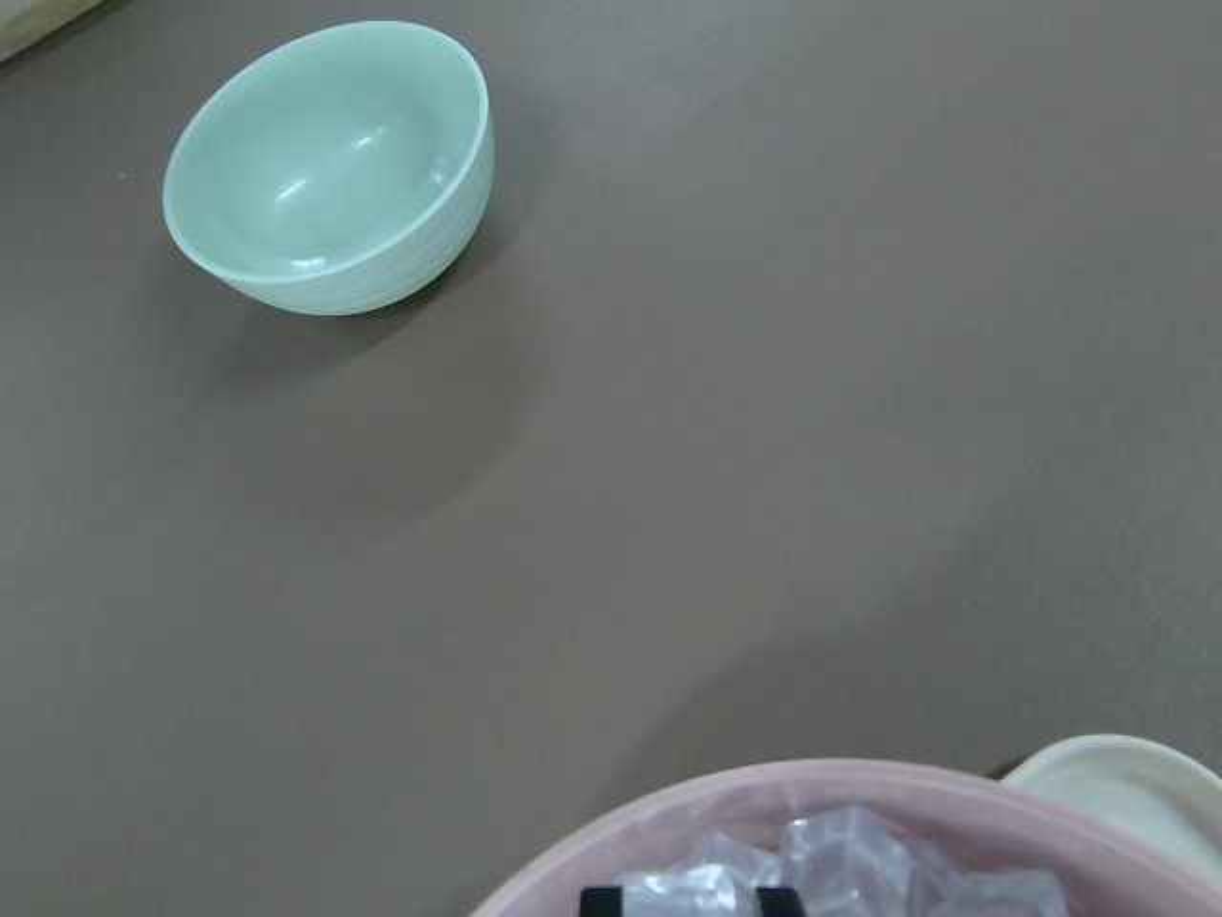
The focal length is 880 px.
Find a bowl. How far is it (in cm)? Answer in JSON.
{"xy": [329, 182], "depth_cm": 40.0}
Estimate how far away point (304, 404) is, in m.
0.359
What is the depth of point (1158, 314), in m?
0.303
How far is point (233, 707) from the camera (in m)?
0.307
